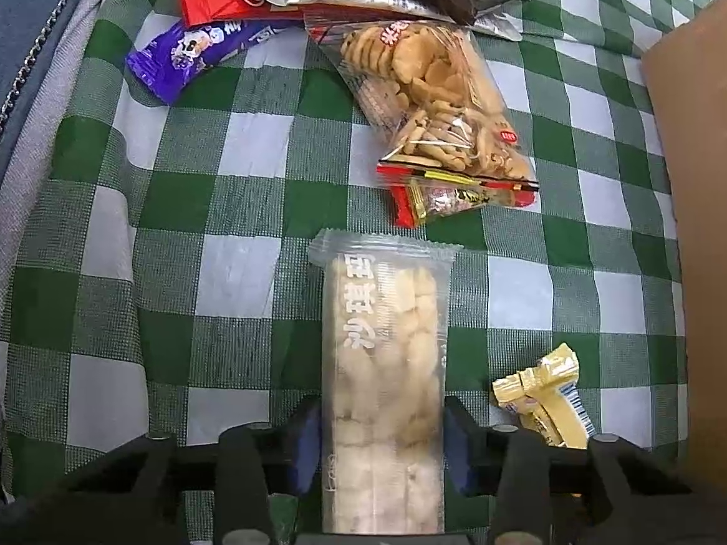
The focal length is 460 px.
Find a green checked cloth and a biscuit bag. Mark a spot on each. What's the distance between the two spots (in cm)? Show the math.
Green checked cloth: pixel (163, 302), depth ≈ 16.3 cm
Biscuit bag: pixel (384, 285), depth ≈ 15.4 cm
Gap in the image plane ≈ 8.5 cm
Depth gap = 16.3 - 15.4 = 0.9 cm
Total distance = sqrt(gap in the image plane^2 + depth gap^2) = sqrt(8.5^2 + 0.9^2) = 8.5 cm
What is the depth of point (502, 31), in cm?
23.4
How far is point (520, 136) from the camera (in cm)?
22.4
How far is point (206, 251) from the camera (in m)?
0.171
